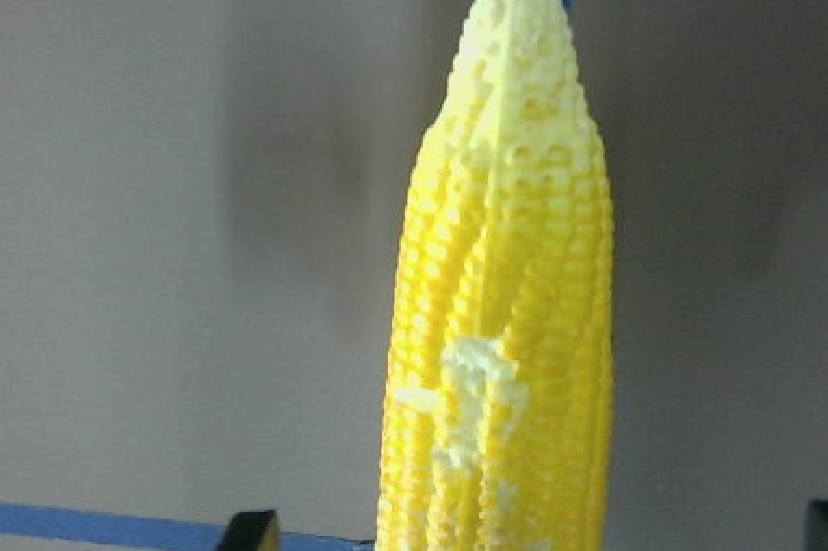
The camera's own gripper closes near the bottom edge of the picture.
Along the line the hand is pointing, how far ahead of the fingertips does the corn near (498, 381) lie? ~0.9 cm
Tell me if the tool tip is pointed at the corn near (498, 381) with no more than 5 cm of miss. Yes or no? yes
